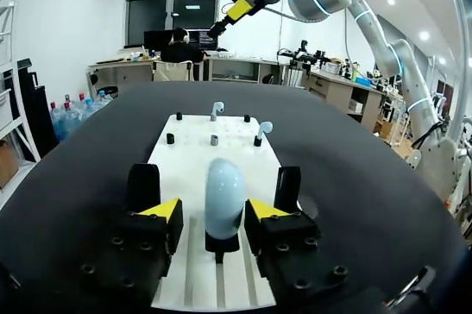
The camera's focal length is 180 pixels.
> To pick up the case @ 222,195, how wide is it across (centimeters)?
My estimate is 2.2 cm.
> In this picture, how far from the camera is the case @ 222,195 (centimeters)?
Depth: 8.9 cm.
